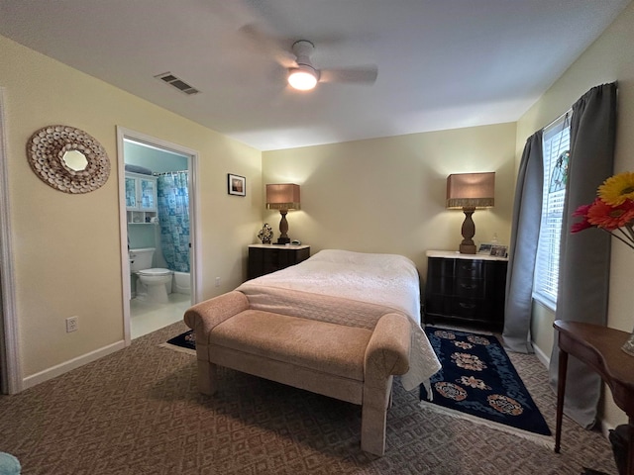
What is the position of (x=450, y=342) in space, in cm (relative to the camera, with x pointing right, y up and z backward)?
(135, -107, -257)

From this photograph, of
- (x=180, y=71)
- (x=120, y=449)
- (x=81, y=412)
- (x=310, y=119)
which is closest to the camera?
(x=120, y=449)

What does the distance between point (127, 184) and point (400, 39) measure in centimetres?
440

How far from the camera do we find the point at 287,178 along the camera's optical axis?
4203 mm

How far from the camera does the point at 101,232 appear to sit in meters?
2.29

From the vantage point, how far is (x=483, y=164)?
10.5 ft

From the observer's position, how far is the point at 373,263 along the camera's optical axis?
125 inches

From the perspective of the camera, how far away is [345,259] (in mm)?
3396

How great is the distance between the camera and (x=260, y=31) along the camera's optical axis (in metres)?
1.61

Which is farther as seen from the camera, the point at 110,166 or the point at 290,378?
the point at 110,166

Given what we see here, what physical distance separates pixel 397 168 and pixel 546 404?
111 inches

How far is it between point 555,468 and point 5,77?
4.04 metres

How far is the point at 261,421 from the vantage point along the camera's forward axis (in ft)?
5.16

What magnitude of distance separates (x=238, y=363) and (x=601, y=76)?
3011 millimetres

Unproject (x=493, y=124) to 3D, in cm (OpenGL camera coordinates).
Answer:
(218, 140, -312)

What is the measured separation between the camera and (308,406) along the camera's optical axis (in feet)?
5.58

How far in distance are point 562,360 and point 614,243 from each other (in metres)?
0.79

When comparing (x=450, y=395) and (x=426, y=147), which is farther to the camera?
(x=426, y=147)

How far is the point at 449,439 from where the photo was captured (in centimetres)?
144

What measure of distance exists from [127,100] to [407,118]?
293cm

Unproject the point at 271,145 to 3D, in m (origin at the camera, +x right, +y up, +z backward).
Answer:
(-0.73, 1.48, -4.07)

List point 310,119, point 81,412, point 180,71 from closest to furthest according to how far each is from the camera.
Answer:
point 81,412, point 180,71, point 310,119

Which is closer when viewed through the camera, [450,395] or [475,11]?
[475,11]
